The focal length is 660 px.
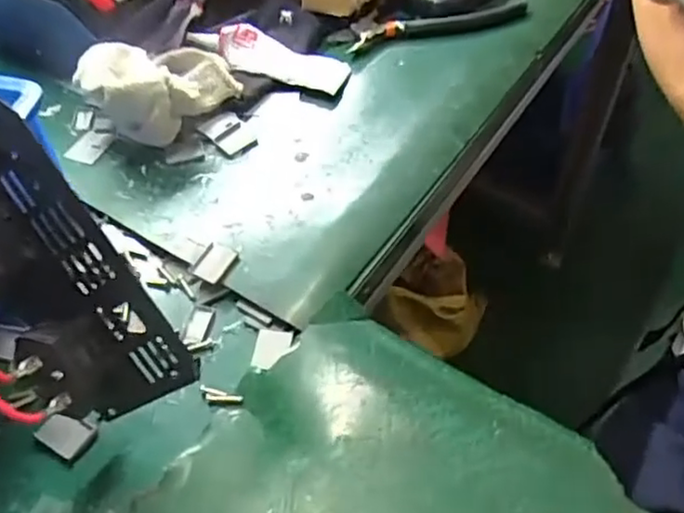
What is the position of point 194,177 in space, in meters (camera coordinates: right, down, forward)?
(-0.091, -0.049, 0.408)

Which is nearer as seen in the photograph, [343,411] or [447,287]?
[343,411]

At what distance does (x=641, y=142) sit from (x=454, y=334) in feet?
1.599

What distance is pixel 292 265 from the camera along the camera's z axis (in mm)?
360

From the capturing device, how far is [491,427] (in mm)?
305

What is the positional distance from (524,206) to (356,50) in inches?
31.92

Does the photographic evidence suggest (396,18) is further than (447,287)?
No

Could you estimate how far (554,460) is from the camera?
29.7 centimetres

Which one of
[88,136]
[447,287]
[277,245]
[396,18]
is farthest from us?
[447,287]

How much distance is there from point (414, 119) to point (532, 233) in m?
0.868

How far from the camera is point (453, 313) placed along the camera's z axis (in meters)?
1.059

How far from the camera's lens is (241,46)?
0.470 meters

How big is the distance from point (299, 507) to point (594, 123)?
101.4 cm

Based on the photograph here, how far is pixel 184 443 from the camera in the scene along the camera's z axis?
1.003ft

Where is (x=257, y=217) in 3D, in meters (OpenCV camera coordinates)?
(-0.049, -0.022, 0.384)

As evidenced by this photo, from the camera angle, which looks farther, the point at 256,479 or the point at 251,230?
the point at 251,230

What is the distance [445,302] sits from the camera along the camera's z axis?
105.0cm

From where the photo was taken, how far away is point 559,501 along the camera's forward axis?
284 millimetres

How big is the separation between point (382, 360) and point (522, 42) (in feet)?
0.926

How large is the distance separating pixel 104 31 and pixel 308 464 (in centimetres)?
30.5

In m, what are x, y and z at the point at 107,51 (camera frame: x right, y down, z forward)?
(-0.144, -0.125, 0.402)

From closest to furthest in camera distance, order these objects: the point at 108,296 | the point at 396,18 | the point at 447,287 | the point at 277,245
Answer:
the point at 108,296 → the point at 277,245 → the point at 396,18 → the point at 447,287

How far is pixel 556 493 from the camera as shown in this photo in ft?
0.939
